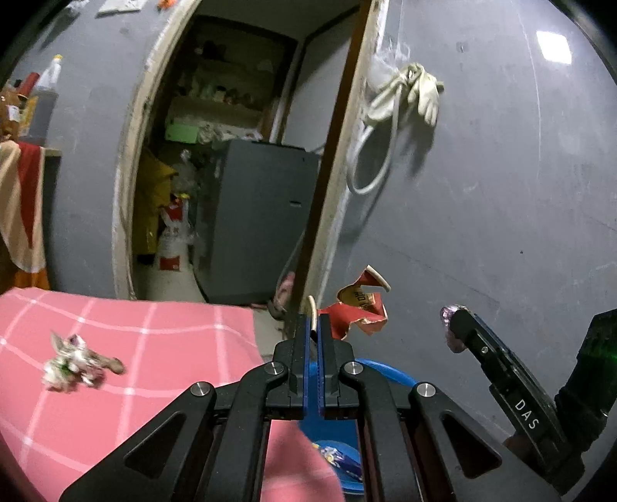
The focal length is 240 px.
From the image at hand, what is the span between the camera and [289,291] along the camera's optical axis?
1.208 meters

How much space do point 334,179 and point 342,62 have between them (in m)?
0.896

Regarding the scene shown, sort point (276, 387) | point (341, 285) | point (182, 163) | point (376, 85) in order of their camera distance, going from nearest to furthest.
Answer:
1. point (276, 387)
2. point (376, 85)
3. point (341, 285)
4. point (182, 163)

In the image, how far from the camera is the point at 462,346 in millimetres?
141

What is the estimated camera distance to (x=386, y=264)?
78.9cm

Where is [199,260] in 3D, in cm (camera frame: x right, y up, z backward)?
(-63.7, 0.1, -126.5)

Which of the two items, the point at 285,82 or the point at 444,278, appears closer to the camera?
the point at 444,278

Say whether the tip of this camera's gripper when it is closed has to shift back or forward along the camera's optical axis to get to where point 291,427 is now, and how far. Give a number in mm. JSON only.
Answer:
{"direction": "forward", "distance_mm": 43}

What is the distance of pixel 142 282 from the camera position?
45.65 inches

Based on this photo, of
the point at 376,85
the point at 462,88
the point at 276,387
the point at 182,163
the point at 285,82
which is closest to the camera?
the point at 276,387

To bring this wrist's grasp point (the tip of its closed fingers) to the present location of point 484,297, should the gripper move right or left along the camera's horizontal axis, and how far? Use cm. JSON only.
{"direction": "right", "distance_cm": 45.7}

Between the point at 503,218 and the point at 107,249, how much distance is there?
3.515ft

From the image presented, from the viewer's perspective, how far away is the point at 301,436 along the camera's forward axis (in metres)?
0.167

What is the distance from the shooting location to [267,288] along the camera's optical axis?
126.2cm

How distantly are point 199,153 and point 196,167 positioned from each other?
3.93 inches

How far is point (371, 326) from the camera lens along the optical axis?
0.421 feet

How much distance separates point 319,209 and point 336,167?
6.81 inches

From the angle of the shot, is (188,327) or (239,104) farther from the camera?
(239,104)

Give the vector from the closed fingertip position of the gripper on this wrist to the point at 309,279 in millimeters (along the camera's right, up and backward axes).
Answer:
(-1, -41, -813)

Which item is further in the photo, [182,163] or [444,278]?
[182,163]

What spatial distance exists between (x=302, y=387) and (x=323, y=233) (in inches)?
32.54

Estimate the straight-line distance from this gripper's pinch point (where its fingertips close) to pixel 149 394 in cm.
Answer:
18.3

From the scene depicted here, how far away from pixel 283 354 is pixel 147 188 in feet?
5.104

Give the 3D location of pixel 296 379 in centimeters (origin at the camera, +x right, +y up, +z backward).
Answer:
(-0.5, -4.2, -7.6)

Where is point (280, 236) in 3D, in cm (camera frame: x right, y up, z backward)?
(-14.8, 11.8, -118.9)

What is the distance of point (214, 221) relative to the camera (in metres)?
0.983

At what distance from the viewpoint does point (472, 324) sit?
13.1 centimetres
